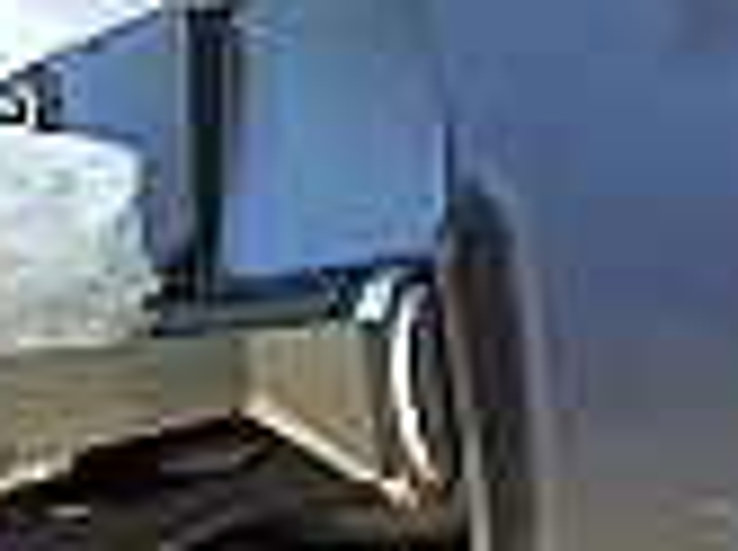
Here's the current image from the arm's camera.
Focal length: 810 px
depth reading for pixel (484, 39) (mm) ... 451
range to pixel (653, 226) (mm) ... 407
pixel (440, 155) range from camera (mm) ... 488
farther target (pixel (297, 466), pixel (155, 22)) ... pixel (155, 22)
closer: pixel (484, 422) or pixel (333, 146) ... pixel (484, 422)
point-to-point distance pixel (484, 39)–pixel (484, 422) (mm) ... 211
